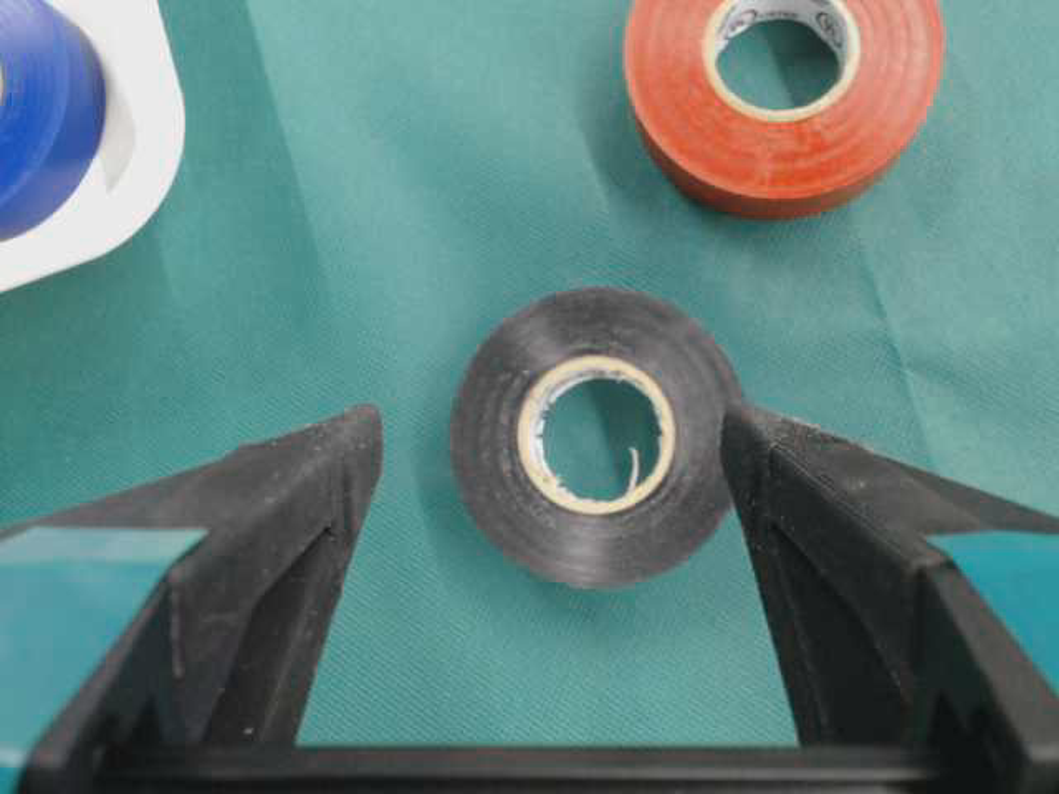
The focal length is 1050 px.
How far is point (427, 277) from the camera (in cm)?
27.4
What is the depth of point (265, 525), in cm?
11.8
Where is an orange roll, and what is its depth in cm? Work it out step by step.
Pixel: (662, 98)
Edge pixels: (634, 109), (927, 109)
Size in pixels = 927 - 634 = 293 px
Actual size ≈ 6.7 cm
Distance = focal length · actual size / size in pixels = 1050 · 6.7 / 293 = 24.0 cm
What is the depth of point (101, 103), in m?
0.288
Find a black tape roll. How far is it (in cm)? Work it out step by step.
Pixel: (497, 447)
Edge pixels: (576, 586), (608, 290)
Size in pixels = √((608 - 576)² + (586 - 290)²) = 298 px
Actual size ≈ 6.9 cm
Distance = focal length · actual size / size in pixels = 1050 · 6.9 / 298 = 24.3 cm
